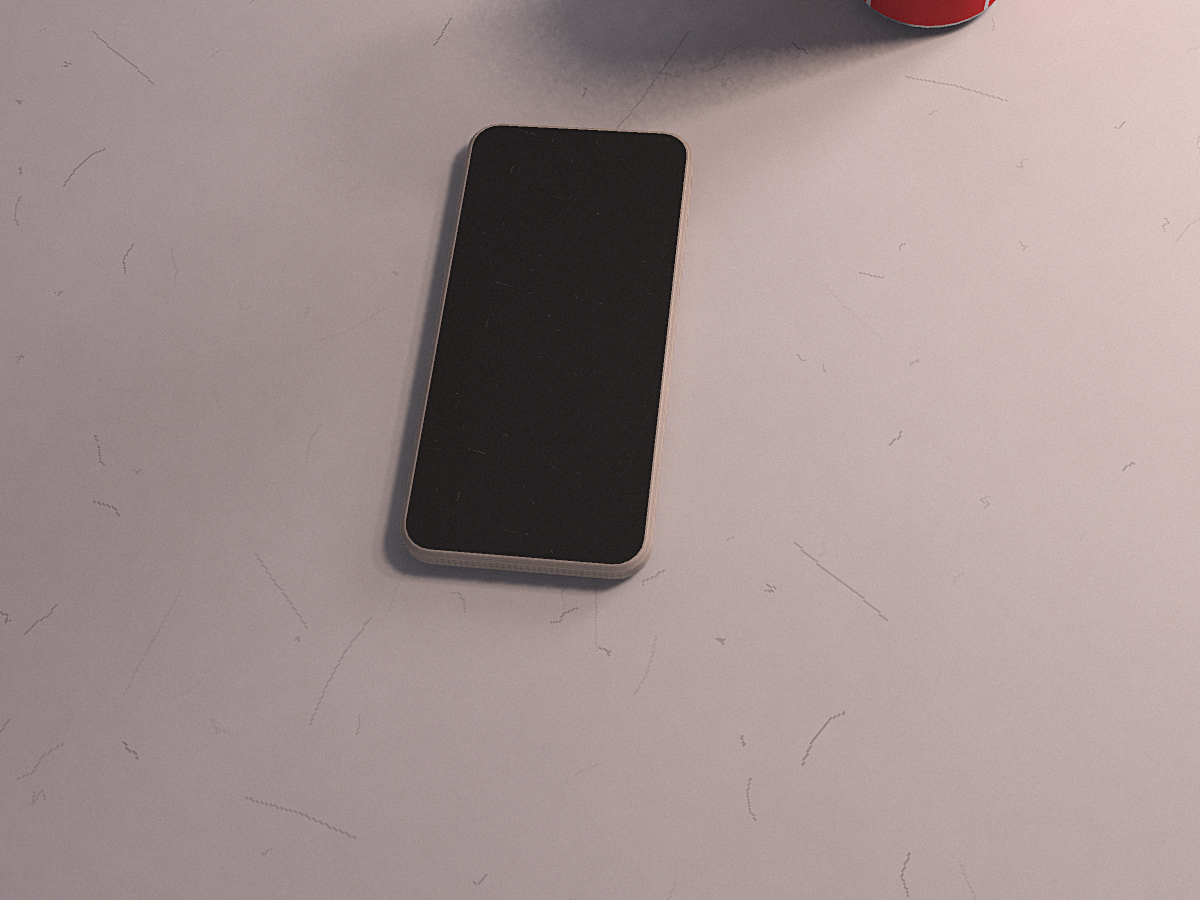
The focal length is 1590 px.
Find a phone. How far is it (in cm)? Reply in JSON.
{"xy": [552, 354], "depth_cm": 46.8}
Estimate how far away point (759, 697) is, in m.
0.429
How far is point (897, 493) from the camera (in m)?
0.450
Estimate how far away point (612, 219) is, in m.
0.486
